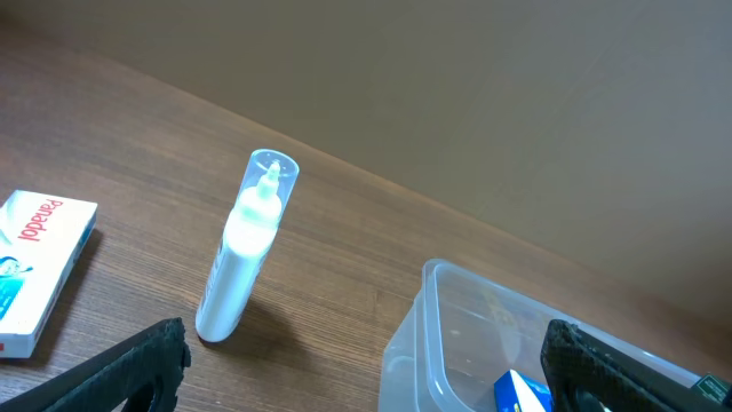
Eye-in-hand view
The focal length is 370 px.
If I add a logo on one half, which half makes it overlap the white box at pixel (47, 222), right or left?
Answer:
left
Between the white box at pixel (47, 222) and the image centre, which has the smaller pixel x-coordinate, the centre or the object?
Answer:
the object
